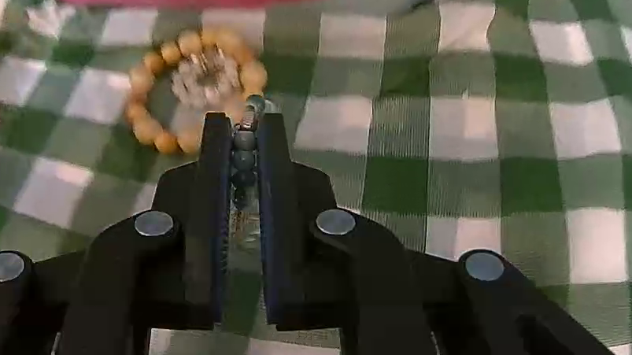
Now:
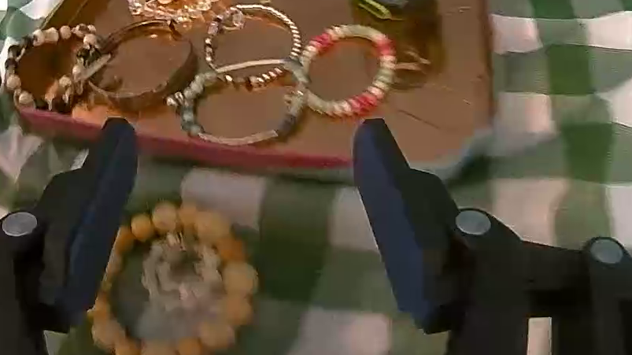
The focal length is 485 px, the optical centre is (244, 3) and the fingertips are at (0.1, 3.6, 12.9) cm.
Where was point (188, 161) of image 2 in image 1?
[204, 3]
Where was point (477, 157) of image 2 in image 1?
out of view
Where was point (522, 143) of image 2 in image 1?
out of view
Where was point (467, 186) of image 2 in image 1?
[418, 10]
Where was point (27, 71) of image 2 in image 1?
out of view
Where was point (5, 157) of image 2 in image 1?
[44, 23]
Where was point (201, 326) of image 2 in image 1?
[225, 108]
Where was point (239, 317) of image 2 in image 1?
[255, 101]
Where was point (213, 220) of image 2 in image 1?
[228, 36]
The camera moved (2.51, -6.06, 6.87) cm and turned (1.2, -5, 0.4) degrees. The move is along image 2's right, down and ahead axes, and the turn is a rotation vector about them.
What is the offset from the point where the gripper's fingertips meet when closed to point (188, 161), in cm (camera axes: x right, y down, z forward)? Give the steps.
Match in image 1: (204, 3)
Lens distortion: small
Without the rotation = (204, 3) rotated by (-1.2, 5, -0.4) degrees = (246, 13)
Shift in y = 13 - 161 = -148 px
Pixels from centre = 13 - 3 = 10 px
Depth = (focal length × move down - pixels from centre × move ahead) / shift = (485 × (-6.06) - 10 × 6.87) / (-148) = (-2939.1 - 68.7) / (-148) = -3007.8 / (-148) = 20.3 cm
Right of the camera ≈ -2.4 cm
Down from the camera ≈ 6.9 cm
Offset = (right, down, depth) - fingertips = (-2.4, 6.9, 20.3) - (0.1, 3.6, 12.9) = (-2.5, 3.3, 7.4) cm
Would the fingertips close on that exact spot? no
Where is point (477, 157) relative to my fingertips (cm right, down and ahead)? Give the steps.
Match in image 1: out of view, so can't triangulate
Depth by eye ≈ 16.6 cm
Right of the camera ≈ 9.0 cm
Down from the camera ≈ 6.0 cm
Offset = (right, down, depth) - fingertips = (9.0, 6.0, 16.6) - (0.1, 3.6, 12.9) = (8.9, 2.4, 3.7) cm
Would the fingertips close on that exact spot? no
